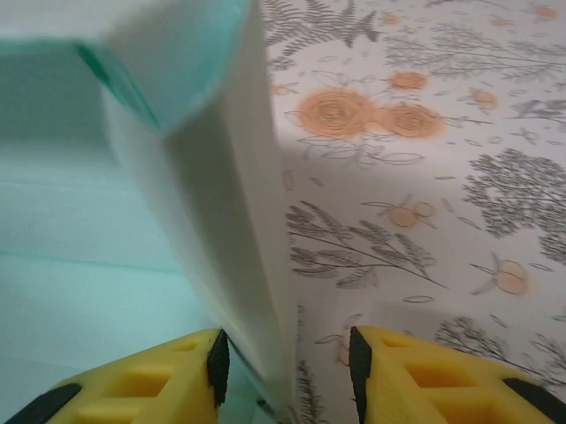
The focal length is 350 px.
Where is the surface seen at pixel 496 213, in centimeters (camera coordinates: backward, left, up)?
(-15.3, -9.4, -0.1)

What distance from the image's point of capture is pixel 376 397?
0.07 metres

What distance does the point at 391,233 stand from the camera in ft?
0.49

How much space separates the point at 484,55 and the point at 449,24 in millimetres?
45

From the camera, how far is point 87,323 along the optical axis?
0.12 m

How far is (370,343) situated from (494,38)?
258 millimetres

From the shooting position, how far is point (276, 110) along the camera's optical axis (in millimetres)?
201

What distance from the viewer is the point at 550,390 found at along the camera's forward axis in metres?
0.11

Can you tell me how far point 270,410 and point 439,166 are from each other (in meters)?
0.13

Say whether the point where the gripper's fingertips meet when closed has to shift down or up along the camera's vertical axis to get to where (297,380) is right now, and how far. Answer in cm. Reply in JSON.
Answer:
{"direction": "down", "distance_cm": 2.1}

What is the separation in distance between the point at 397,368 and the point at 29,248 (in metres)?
0.14

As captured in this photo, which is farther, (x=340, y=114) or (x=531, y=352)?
(x=340, y=114)

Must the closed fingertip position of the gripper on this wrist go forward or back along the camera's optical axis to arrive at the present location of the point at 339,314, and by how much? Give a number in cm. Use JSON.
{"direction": "forward", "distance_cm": 3.5}

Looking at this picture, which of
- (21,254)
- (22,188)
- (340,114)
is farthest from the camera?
(340,114)

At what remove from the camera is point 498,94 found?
0.667ft

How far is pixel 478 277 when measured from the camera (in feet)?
0.44

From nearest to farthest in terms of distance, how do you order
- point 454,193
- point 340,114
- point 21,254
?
point 21,254, point 454,193, point 340,114

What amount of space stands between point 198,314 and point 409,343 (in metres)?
0.07

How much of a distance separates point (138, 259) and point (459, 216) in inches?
5.30

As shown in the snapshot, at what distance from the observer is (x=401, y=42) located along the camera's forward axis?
242 mm

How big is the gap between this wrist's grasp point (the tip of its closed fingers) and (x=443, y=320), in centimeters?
6.5

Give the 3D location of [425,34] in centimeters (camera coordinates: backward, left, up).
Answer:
(-24.8, -10.2, 12.9)

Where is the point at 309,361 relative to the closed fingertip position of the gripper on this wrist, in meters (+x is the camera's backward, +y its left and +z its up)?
(-0.026, -0.007, -0.016)

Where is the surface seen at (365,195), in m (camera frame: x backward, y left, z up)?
(-0.161, -0.037, 0.008)

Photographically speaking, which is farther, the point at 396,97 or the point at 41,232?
the point at 396,97

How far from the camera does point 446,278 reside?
0.444ft
